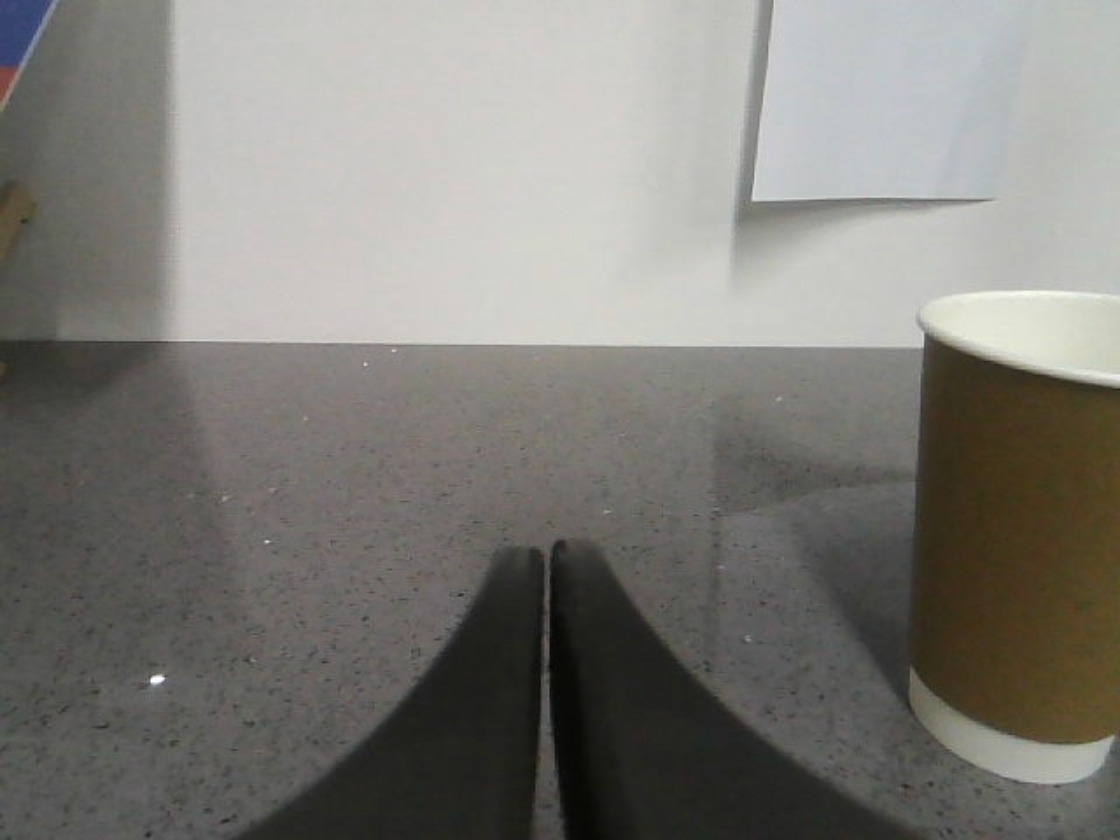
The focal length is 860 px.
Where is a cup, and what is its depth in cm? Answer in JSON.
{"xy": [1017, 524], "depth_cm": 23.1}
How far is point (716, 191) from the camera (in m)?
0.638
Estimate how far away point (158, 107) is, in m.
0.613
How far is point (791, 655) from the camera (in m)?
0.315
